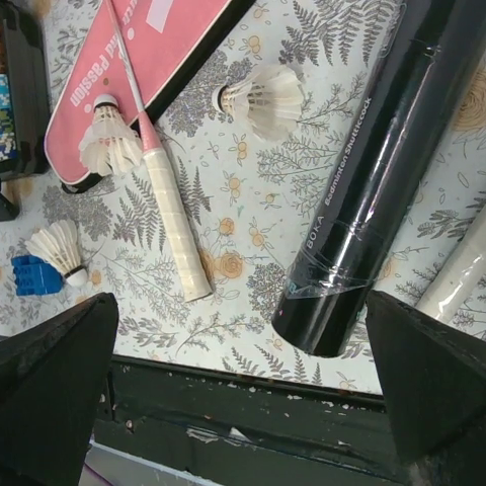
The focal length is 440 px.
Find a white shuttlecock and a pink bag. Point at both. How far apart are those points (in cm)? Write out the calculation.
White shuttlecock: at (52, 245), depth: about 54.3 cm
Pink bag: at (174, 29), depth: about 43.2 cm
Gap across the image: about 27.2 cm
Depth gap = 54.3 - 43.2 = 11.1 cm
Total distance = sqrt(gap across the image^2 + depth gap^2) = sqrt(27.2^2 + 11.1^2) = 29.4 cm
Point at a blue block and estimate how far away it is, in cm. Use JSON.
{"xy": [37, 277], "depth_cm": 58.0}
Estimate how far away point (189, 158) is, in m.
0.460
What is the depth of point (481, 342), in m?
0.095
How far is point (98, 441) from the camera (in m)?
0.598
